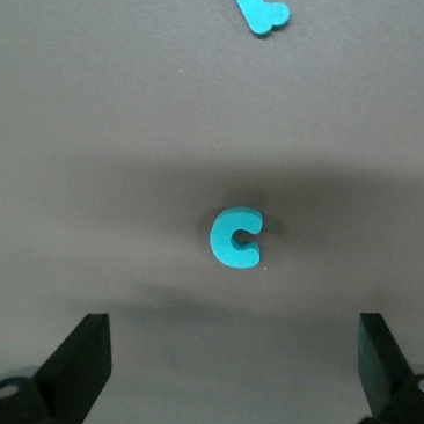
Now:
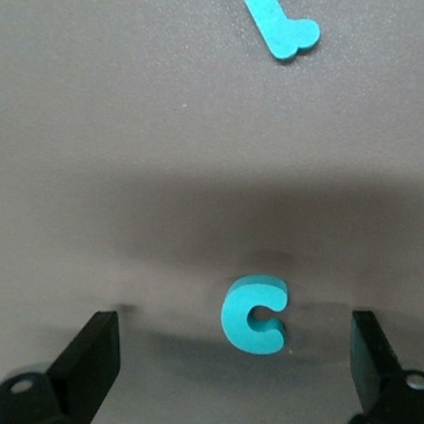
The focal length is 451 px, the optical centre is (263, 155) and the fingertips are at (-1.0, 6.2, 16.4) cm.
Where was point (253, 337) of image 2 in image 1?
[235, 255]
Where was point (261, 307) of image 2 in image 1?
[241, 231]
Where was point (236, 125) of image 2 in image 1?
[223, 87]
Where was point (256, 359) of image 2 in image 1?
[238, 274]
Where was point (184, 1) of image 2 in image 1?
out of view
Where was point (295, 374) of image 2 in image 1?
[270, 290]
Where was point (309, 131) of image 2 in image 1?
[281, 92]
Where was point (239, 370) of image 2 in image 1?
[223, 296]
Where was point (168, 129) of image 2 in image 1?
[167, 89]
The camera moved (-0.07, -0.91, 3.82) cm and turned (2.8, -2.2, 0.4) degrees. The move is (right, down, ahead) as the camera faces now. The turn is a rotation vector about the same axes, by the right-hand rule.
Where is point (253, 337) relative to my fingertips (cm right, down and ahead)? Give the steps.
In image 1: (235, 255)
Lens distortion: small
Without the rotation = (235, 255) rotated by (-2.8, 2.2, -0.4) degrees = (253, 278)
Disparity in y = 278 - 337 = -59 px
Pixels from centre = 278 - 155 = 123 px
Depth = (focal length × move down - pixels from centre × move ahead) / disparity = (451 × (-0.91) - 123 × 3.82) / (-59) = (-410.41 - 469.86) / (-59) = -880.27 / (-59) = 14.9 cm
Right of the camera = (x - centre x) × depth / focal length = (253 - 263) × 14.9 / 451 = -0.3 cm
Down from the camera = (y - centre y) × depth / focal length = (337 - 155) × 14.9 / 451 = 6.0 cm
From the fingertips = (right, down, depth) - fingertips = (-0.3, 6.0, 14.9) - (-1.0, 6.2, 16.4) = (0.7, -0.2, -1.5) cm
Would closing now pinch that exact spot? yes
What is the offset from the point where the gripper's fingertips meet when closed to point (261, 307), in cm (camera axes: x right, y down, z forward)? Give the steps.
In image 1: (241, 231)
Lens distortion: small
Without the rotation = (241, 231) rotated by (-2.8, 2.2, -0.4) degrees = (259, 254)
Disparity in y = 254 - 307 = -53 px
Pixels from centre = 254 - 155 = 99 px
Depth = (focal length × move down - pixels from centre × move ahead) / disparity = (451 × (-0.91) - 99 × 3.82) / (-53) = (-410.41 - 378.18) / (-53) = -788.59 / (-53) = 14.9 cm
Right of the camera = (x - centre x) × depth / focal length = (261 - 263) × 14.9 / 451 = -0.1 cm
Down from the camera = (y - centre y) × depth / focal length = (307 - 155) × 14.9 / 451 = 5.0 cm
From the fingertips = (right, down, depth) - fingertips = (-0.1, 5.0, 14.9) - (-1.0, 6.2, 16.4) = (0.9, -1.2, -1.5) cm
Would closing now pinch that exact spot? maybe
